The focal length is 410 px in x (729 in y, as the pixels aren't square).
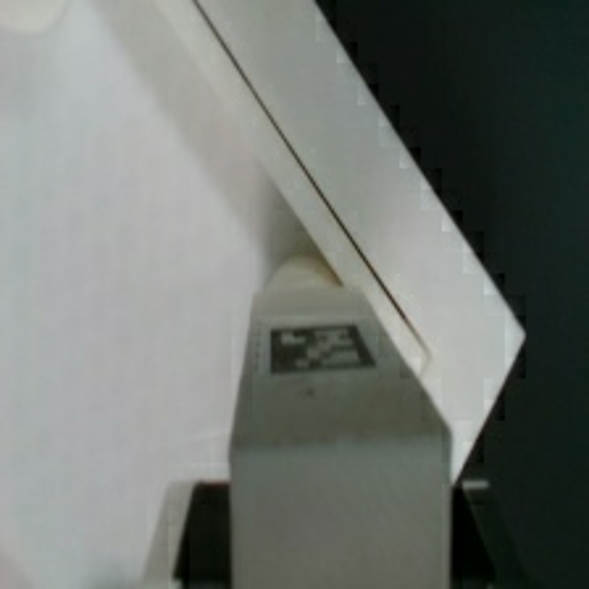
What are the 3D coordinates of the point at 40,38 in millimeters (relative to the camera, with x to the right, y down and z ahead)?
(-84, -46, 135)

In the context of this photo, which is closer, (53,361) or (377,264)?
(377,264)

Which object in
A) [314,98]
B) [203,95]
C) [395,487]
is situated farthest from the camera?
[203,95]

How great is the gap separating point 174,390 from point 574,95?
0.153 meters

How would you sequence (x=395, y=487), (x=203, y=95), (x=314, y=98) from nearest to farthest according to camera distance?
(x=395, y=487), (x=314, y=98), (x=203, y=95)

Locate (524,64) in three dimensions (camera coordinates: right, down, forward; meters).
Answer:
(0.078, -0.044, 0.144)

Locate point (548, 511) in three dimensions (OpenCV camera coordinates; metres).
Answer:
(0.096, 0.048, 0.161)

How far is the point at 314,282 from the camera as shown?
0.437 ft

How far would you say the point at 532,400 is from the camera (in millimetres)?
156

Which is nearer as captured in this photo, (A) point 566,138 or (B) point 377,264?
(B) point 377,264

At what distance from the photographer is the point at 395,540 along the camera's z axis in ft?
0.206

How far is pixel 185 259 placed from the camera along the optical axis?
0.145 meters

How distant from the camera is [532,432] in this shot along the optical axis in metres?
0.158

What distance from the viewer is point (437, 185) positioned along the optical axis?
14.7cm

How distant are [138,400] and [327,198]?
82 millimetres

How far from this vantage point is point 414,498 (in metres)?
0.062

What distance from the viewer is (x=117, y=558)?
0.156 meters

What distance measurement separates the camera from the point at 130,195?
142 mm

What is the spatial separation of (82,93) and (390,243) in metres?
0.103

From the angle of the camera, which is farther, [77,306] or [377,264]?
[77,306]

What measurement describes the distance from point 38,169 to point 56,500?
0.067m

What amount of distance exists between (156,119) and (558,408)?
157mm
